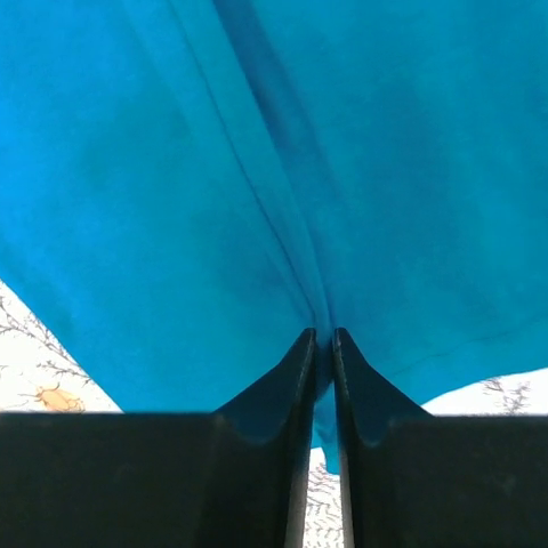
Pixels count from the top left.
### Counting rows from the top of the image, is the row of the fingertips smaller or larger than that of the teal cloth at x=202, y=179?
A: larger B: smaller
A

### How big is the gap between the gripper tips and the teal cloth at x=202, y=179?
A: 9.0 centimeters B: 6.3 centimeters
B

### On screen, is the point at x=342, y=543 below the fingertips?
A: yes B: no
A

